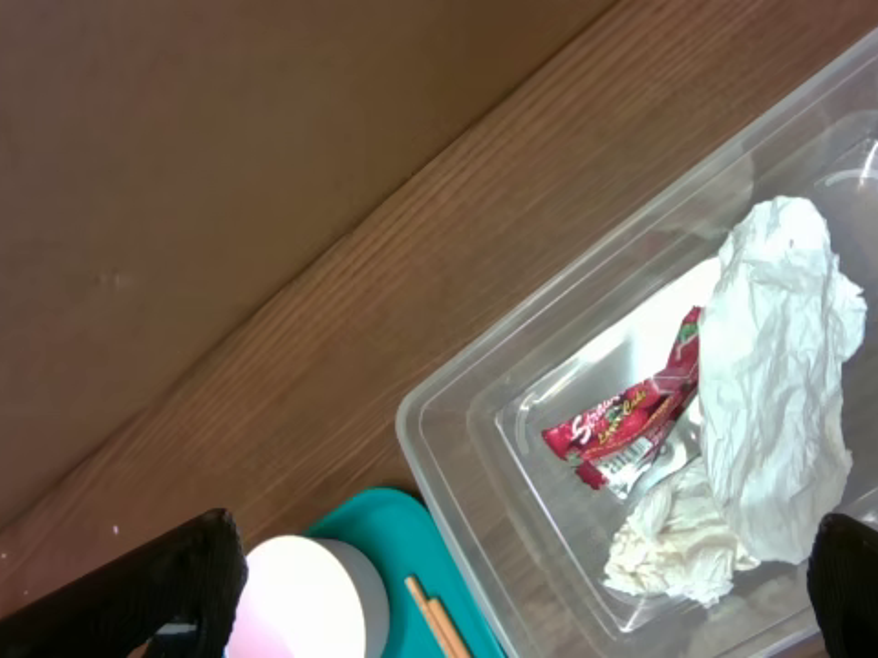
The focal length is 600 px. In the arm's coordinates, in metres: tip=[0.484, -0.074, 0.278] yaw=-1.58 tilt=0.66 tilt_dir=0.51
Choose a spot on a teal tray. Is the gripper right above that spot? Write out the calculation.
Teal tray: at (385, 523)
Going straight down, the gripper lands at: (693, 444)
Error right in the picture ~ -0.217 m
Error up in the picture ~ -0.063 m
Picture right, in the arm's axes = (cos(yaw), sin(yaw)) = (cos(-1.58), sin(-1.58)) = (-0.009, -1.000)
Picture up, in the arm's axes = (-sin(yaw), cos(yaw)) = (1.000, -0.009)
Move = error right * picture right + error up * picture up = -0.217 * (-0.009, -1.000) + (-0.063) * (1.000, -0.009) = (-0.061, 0.218) m
New position = tip + move = (0.484, -0.074) + (-0.061, 0.218) = (0.423, 0.144) m
Distance to move = sqrt((-0.061)**2 + 0.218**2) = 0.226 m
Lined up (within 0.02 m)? 0.226 >= 0.02, so no
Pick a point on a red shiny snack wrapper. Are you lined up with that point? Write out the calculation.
Red shiny snack wrapper: at (635, 417)
Going straight down, the gripper lands at: (693, 444)
Error right in the picture ~ -0.027 m
Error up in the picture ~ 0.016 m
Picture right, in the arm's axes = (cos(yaw), sin(yaw)) = (cos(-1.58), sin(-1.58)) = (-0.009, -1.000)
Picture up, in the arm's axes = (-sin(yaw), cos(yaw)) = (1.000, -0.009)
Move = error right * picture right + error up * picture up = -0.027 * (-0.009, -1.000) + 0.016 * (1.000, -0.009) = (0.016, 0.027) m
New position = tip + move = (0.484, -0.074) + (0.016, 0.027) = (0.500, -0.047) m
Distance to move = sqrt(0.016**2 + 0.027**2) = 0.031 m
Lined up (within 0.02 m)? 0.031 >= 0.02, so no
